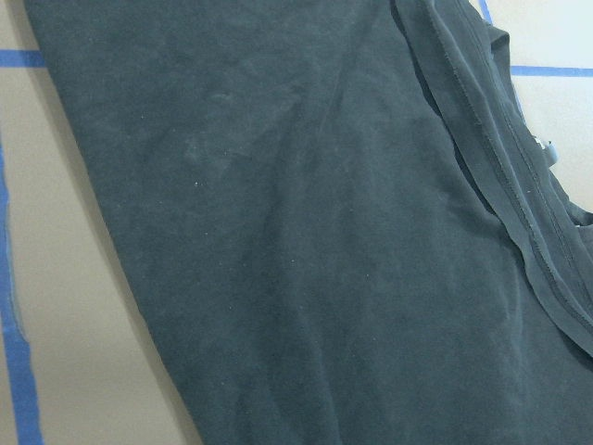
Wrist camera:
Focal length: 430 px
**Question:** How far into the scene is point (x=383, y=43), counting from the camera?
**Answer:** The camera is 0.330m from point (x=383, y=43).

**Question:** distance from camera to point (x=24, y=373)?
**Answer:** 0.194m.

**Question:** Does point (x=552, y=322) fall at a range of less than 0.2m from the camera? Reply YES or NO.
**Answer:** NO

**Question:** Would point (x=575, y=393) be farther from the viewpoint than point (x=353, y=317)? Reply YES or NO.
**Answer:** YES

